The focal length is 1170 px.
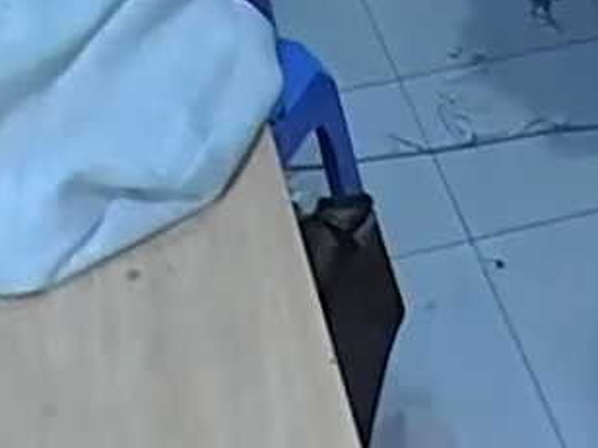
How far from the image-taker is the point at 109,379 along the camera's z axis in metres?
0.580

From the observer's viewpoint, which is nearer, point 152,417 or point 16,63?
point 152,417

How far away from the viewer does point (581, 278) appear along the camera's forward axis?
1.599 metres

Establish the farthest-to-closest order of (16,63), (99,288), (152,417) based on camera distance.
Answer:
(16,63), (99,288), (152,417)

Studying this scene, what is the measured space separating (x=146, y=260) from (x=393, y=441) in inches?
33.49

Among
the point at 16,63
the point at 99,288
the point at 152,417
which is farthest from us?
the point at 16,63

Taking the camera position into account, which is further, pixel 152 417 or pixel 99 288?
pixel 99 288

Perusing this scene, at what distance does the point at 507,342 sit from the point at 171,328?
1008 mm

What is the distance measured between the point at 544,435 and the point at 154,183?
928 millimetres

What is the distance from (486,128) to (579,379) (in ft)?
1.604

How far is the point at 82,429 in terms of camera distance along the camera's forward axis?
22.09 inches

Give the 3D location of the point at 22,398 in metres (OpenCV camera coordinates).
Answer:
(-0.130, 0.082, 0.576)

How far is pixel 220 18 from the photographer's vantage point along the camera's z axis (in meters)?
0.762

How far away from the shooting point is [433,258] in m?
1.635

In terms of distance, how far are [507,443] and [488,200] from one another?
1.346ft

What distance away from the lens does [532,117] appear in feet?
6.048

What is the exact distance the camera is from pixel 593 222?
1.664m

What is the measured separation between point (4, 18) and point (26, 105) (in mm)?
81

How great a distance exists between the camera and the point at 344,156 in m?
1.394

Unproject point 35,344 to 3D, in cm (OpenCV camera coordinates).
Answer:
(-12.9, 5.9, 59.7)

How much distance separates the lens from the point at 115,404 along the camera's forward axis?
57.0cm

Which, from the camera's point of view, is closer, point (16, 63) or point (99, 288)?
point (99, 288)

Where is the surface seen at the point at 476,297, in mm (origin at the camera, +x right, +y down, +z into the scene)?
(243, 100, 1600)
